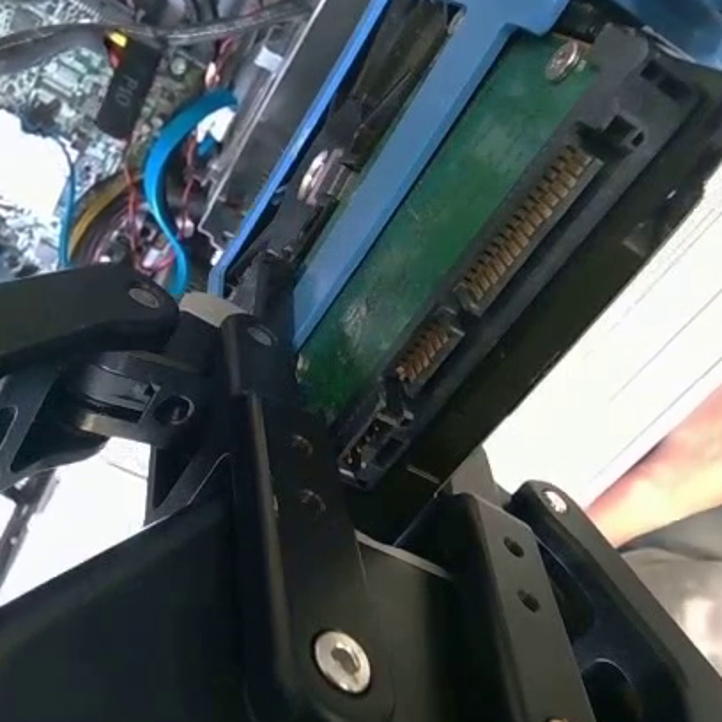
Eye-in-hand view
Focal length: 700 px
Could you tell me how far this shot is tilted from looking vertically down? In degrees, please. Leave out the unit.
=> 35
